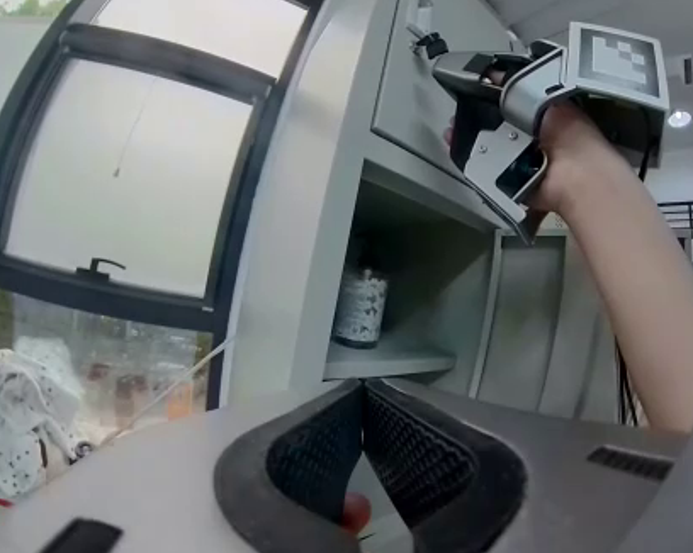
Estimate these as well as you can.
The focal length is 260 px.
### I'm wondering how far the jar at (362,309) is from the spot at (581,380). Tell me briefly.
Approximately 30.7 cm.

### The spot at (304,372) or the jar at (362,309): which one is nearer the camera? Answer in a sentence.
The spot at (304,372) is nearer the lens.

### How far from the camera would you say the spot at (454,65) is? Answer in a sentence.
It's about 16.3 cm away.

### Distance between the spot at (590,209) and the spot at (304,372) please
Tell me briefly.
About 23.6 cm apart.

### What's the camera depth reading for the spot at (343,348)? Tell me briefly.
Estimated at 35.7 cm.

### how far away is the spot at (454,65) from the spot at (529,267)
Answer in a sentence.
It's about 27.9 cm.

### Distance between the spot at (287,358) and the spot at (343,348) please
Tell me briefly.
Just about 15.2 cm.

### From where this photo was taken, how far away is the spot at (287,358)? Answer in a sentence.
Its depth is about 21.6 cm.

